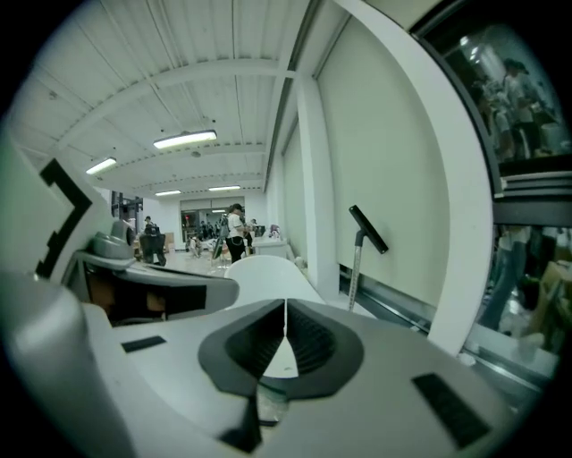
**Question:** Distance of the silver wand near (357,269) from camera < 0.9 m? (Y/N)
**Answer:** Y

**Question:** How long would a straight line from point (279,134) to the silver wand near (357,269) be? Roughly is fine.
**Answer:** about 2.6 m

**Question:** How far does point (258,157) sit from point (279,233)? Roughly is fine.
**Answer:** about 2.6 m

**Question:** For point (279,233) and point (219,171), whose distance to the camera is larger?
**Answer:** point (219,171)

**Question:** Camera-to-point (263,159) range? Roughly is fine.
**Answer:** about 3.8 m

